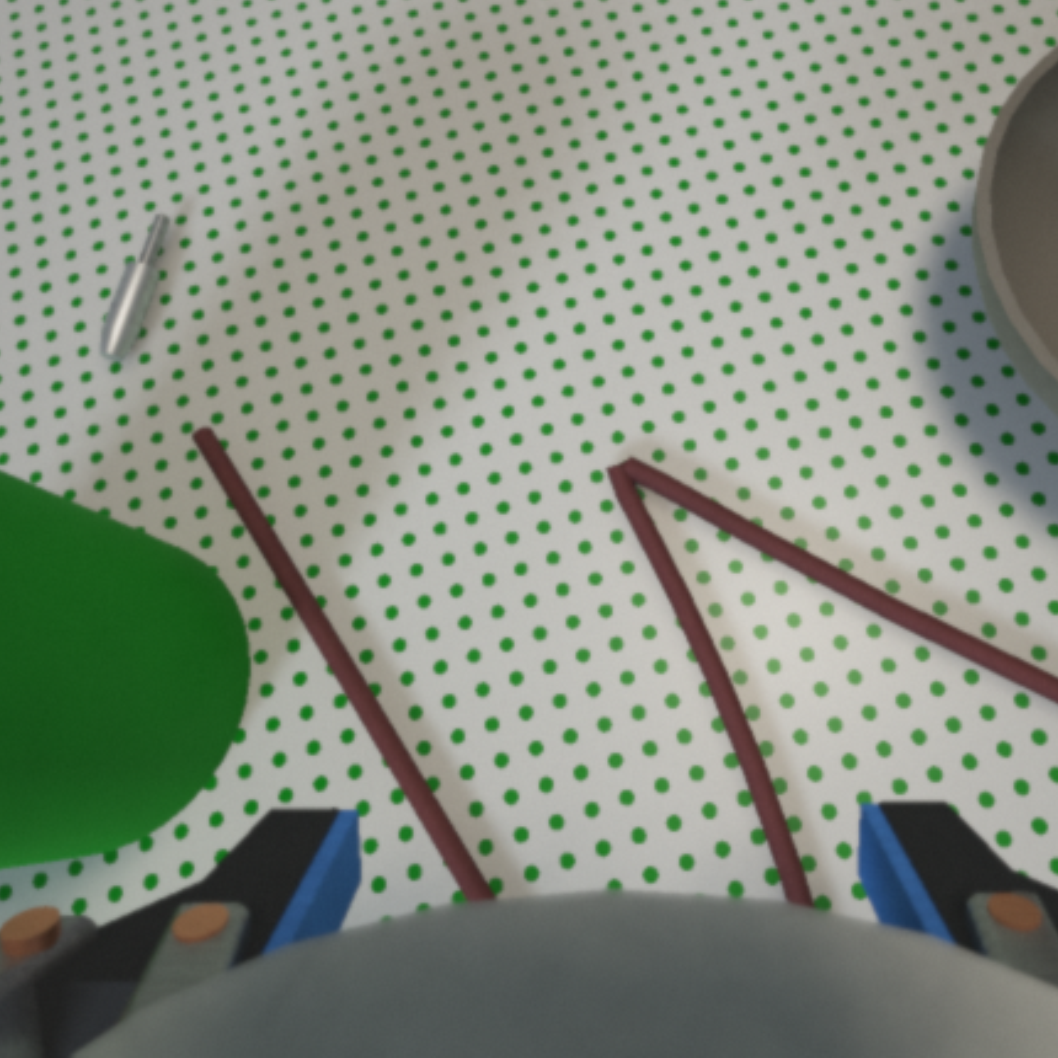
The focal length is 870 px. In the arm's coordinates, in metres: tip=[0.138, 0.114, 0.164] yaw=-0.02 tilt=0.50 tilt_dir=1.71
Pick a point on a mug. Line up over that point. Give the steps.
Mug: at (13, 668)
Where the gripper would land: (647, 805)
Gap right in the image ≈ -0.096 m
Gap up in the image ≈ 0.023 m
Image right, in the arm's axes = (cos(yaw), sin(yaw)) = (cos(-0.02), sin(-0.02)) = (1.000, -0.020)
Image up, in the arm's axes = (-sin(yaw), cos(yaw)) = (0.020, 1.000)
Move = gap right × image right + gap up × image up = -0.096 × (1.000, -0.020) + 0.023 × (0.020, 1.000) = (-0.096, 0.025) m
Target = tip + move = (0.138, 0.114) + (-0.096, 0.025) = (0.042, 0.139) m
Distance to move = √((-0.096)² + 0.025²) = 0.099 m
Lined up before moving (within 0.02 m)? 0.099 ≥ 0.02, so no
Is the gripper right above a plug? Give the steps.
Plug: at (134, 296)
Where the gripper would land: (647, 805)
Gap right in the image ≈ -0.140 m
Gap up in the image ≈ 0.132 m
Image right, in the arm's axes = (cos(yaw), sin(yaw)) = (cos(-0.02), sin(-0.02)) = (1.000, -0.020)
Image up, in the arm's axes = (-sin(yaw), cos(yaw)) = (0.020, 1.000)
Move = gap right × image right + gap up × image up = -0.140 × (1.000, -0.020) + 0.132 × (0.020, 1.000) = (-0.137, 0.135) m
Target = tip + move = (0.138, 0.114) + (-0.137, 0.135) = (0.001, 0.249) m
Distance to move = √((-0.137)² + 0.135²) = 0.192 m
Lined up (within 0.02 m)? 0.192 ≥ 0.02, so no
